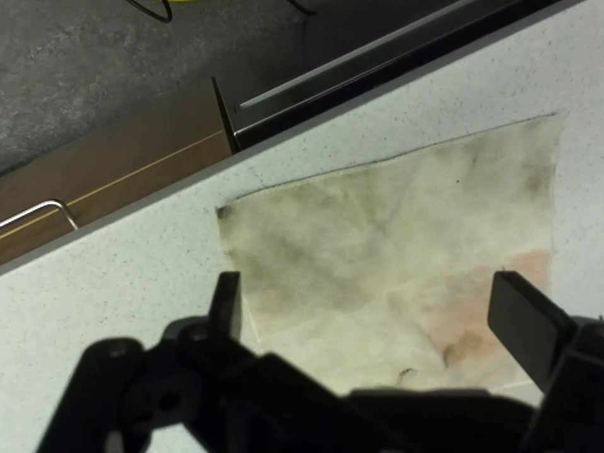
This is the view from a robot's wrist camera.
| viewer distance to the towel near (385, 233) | 40.4 cm |
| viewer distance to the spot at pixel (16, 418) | 41.1 cm |
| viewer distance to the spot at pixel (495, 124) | 38.4 cm |
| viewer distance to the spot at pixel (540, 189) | 41.6 cm |
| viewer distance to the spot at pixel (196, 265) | 38.1 cm |
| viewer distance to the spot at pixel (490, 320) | 16.5 cm |
